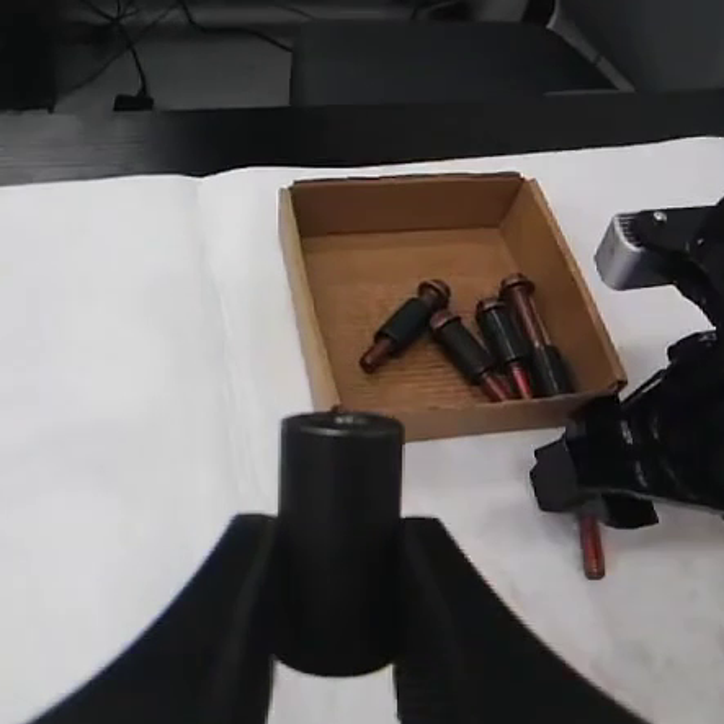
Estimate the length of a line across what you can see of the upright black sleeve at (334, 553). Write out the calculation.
Actual size: about 3.6 cm
Opposite edges: (334, 675), (336, 411)
Apparent size = sqrt((336 - 334)^2 + (675 - 411)^2) = 264 px
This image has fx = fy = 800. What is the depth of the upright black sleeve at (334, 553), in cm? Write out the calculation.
Depth = focal length * actual size / apparent size = 800 * 3.6 / 264 = 10.9 cm
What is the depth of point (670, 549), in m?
0.397
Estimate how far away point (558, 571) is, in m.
0.382
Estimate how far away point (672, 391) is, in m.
0.320
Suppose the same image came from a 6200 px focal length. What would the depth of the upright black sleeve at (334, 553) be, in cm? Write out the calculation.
Depth = focal length * actual size / apparent size = 6200 * 3.6 / 264 = 84.5 cm
